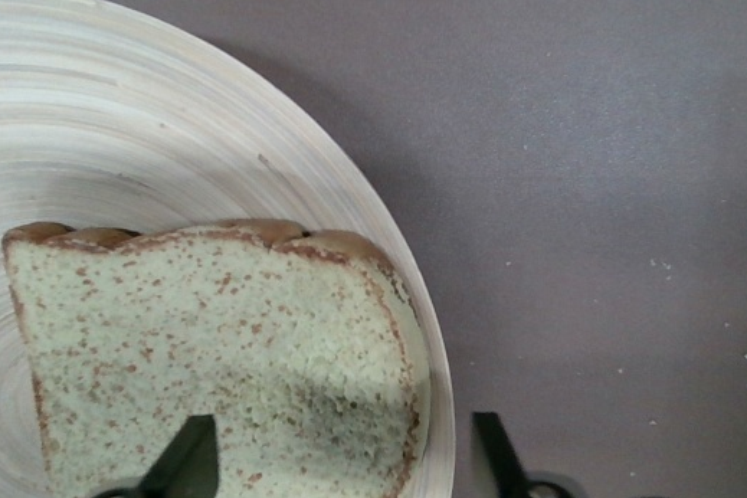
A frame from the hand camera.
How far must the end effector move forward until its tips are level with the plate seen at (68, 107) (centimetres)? That'd be 3.4 cm.
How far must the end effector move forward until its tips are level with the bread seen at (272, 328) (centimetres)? That'd be 1.9 cm.
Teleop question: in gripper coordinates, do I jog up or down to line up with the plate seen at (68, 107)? In the gripper's own frame, pointing straight at the plate seen at (68, 107) requires the gripper to move up.
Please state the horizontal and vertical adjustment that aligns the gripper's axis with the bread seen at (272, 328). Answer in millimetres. It's 24 mm to the left and 26 mm up in the gripper's frame.
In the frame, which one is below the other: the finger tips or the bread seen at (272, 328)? In the frame, the finger tips are below the bread seen at (272, 328).
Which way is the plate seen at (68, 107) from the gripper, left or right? From what I can see, left.
